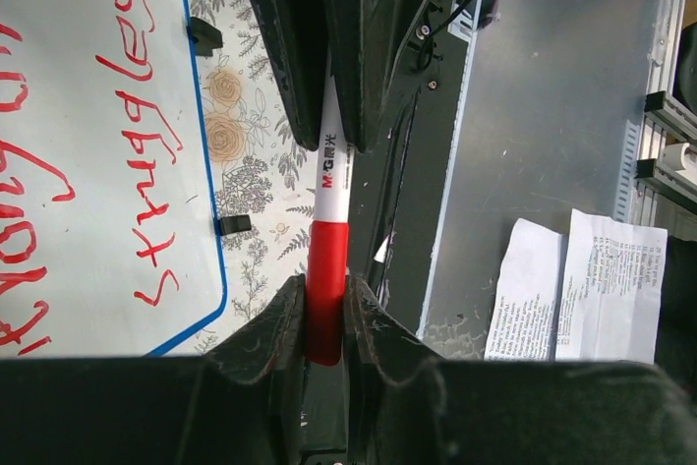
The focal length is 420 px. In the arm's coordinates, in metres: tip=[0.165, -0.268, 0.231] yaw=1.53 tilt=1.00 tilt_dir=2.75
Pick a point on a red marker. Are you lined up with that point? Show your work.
Red marker: at (328, 229)
Spot straight below the gripper: (214, 266)
Error right in the image ≈ -0.014 m (measured in the arm's xy plane; from this camera angle, the point appears right of the landing spot)
Error up in the image ≈ 0.019 m
Image right, in the arm's axes = (cos(yaw), sin(yaw)) = (cos(1.53), sin(1.53)) = (0.041, 0.999)
Image up, in the arm's axes = (-sin(yaw), cos(yaw)) = (-0.999, 0.041)
Move = error right · image right + error up · image up = -0.014 · (0.041, 0.999) + 0.019 · (-0.999, 0.041) = (-0.020, -0.013) m
Goal = tip + move = (0.165, -0.268) + (-0.020, -0.013) = (0.145, -0.281) m
Length of the move = √((-0.020)² + (-0.013)²) = 0.024 m
Lined up (within 0.02 m)? 0.024 ≥ 0.02, so no
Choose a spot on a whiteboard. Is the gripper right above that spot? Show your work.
Whiteboard: at (71, 258)
Spot straight below the gripper: (214, 266)
Error right in the image ≈ -0.083 m
Error up in the image ≈ 0.009 m
Image right, in the arm's axes = (cos(yaw), sin(yaw)) = (cos(1.53), sin(1.53)) = (0.041, 0.999)
Image up, in the arm's axes = (-sin(yaw), cos(yaw)) = (-0.999, 0.041)
Move = error right · image right + error up · image up = -0.083 · (0.041, 0.999) + 0.009 · (-0.999, 0.041) = (-0.012, -0.083) m
Goal = tip + move = (0.165, -0.268) + (-0.012, -0.083) = (0.153, -0.351) m
Length of the move = √((-0.012)² + (-0.083)²) = 0.084 m
Lined up (within 0.02 m)? 0.084 ≥ 0.02, so no
